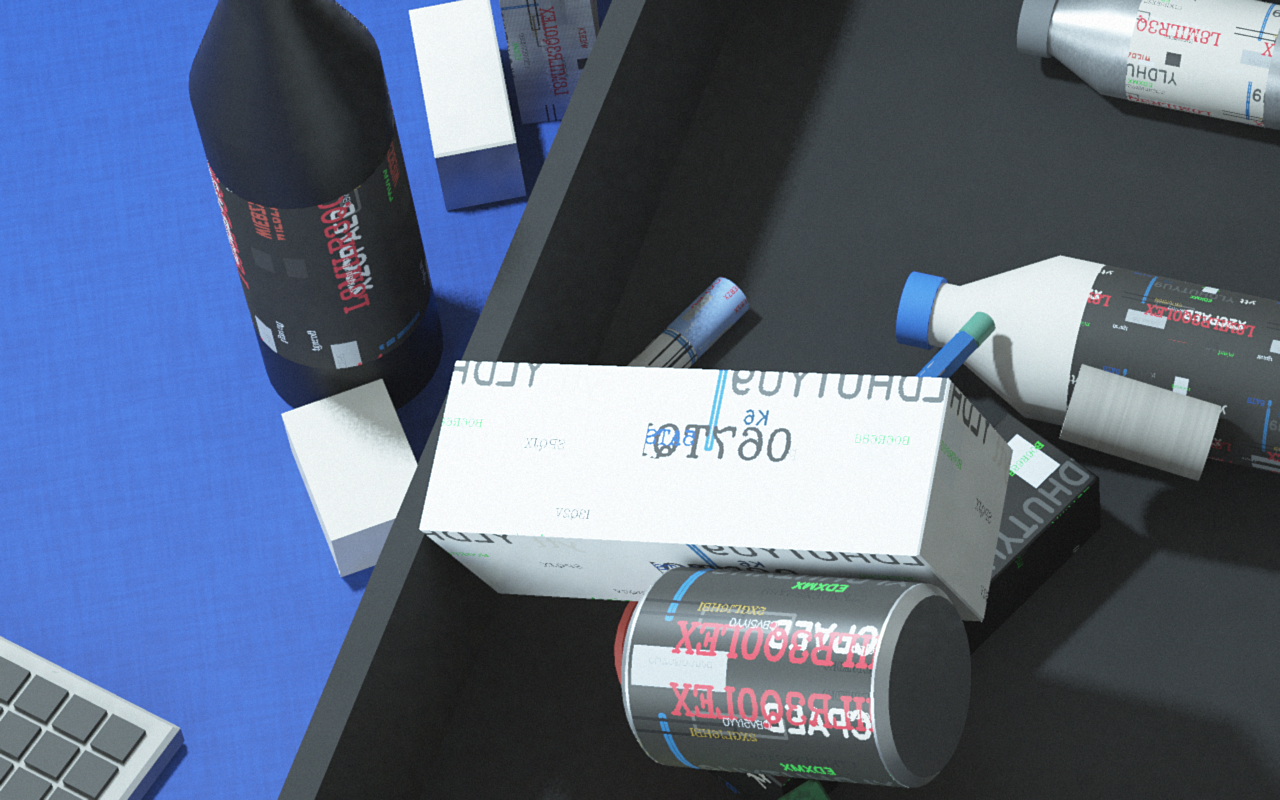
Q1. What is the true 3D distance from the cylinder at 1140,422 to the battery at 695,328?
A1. Straight line: 0.21 m.

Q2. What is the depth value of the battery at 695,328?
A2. It's roughly 2.00 m from the lens.

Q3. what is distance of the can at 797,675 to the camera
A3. Approximately 1.73 m.

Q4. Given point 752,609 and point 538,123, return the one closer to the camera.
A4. Going with point 752,609.

